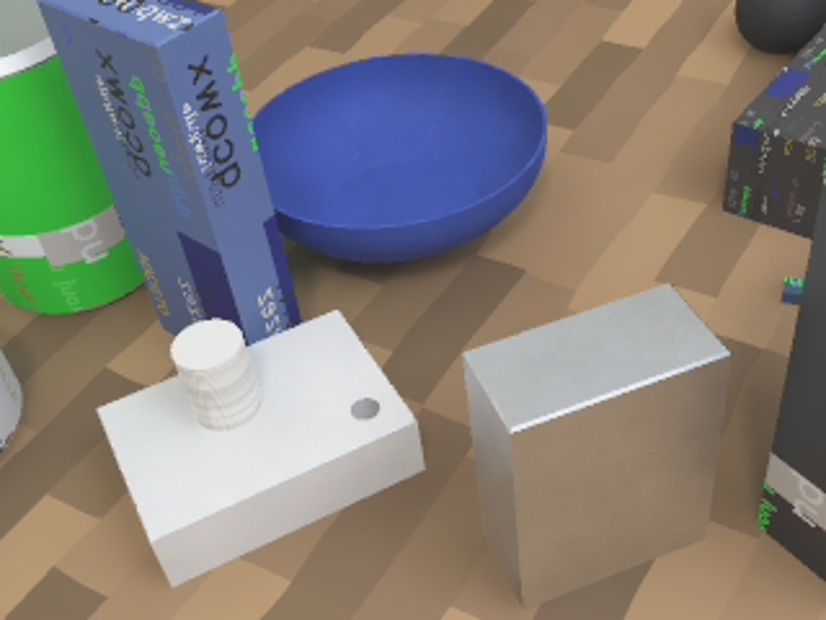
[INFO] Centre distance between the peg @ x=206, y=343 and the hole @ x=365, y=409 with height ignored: 4.6 cm
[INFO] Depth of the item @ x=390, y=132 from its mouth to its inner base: 3.6 cm
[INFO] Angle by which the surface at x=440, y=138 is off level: 31°
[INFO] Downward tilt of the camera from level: 41°
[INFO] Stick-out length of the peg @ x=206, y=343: 2.8 cm
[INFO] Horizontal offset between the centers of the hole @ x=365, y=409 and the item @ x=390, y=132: 13.7 cm
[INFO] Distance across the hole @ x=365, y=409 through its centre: 1.0 cm
